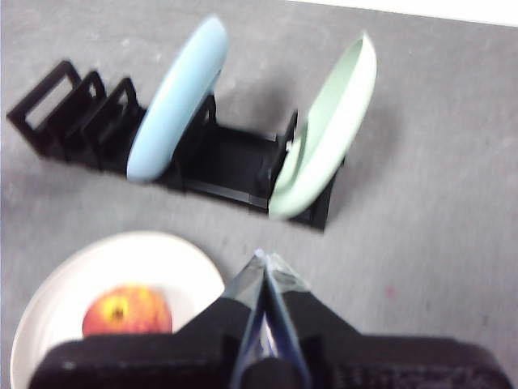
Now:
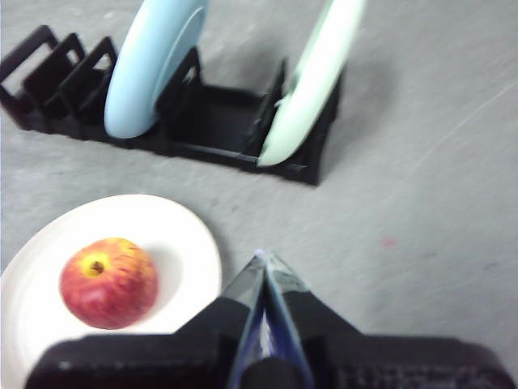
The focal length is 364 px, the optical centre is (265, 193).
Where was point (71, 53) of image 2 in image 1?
[92, 86]
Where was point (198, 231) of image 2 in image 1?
[211, 274]
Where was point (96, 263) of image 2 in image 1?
[117, 309]
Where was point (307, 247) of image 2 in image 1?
hidden
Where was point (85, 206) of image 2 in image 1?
[103, 244]
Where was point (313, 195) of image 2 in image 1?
[320, 241]
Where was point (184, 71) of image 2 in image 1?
[202, 116]
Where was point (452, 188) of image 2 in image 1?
[452, 240]
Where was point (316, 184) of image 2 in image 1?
[323, 230]
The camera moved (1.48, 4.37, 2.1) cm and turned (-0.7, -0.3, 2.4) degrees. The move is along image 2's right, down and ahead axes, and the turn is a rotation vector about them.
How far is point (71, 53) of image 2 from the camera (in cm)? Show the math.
In image 1: (92, 86)
Lens distortion: small
With the camera's turn undone = (92, 86) rotated by (0.7, 0.3, -2.4) degrees = (89, 89)
Parallax in y = 89 - 53 = 36 px
Pixels from centre = 89 - 193 = -104 px
Depth = (focal length × move down - pixels from centre × move ahead) / parallax = (364 × 4.37 - (-104) × 2.1) / 36 = (1590.68 - (-218.4)) / 36 = 1809.08 / 36 = 50.3 cm
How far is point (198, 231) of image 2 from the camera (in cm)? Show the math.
In image 1: (211, 274)
Lens distortion: small
With the camera's turn undone = (211, 274) rotated by (0.7, 0.3, -2.4) degrees = (216, 271)
Parallax in y = 271 - 231 = 40 px
Pixels from centre = 271 - 193 = 78 px
Depth = (focal length × move down - pixels from centre × move ahead) / parallax = (364 × 4.37 - 78 × 2.1) / 40 = (1590.68 - 163.8) / 40 = 1426.88 / 40 = 35.7 cm
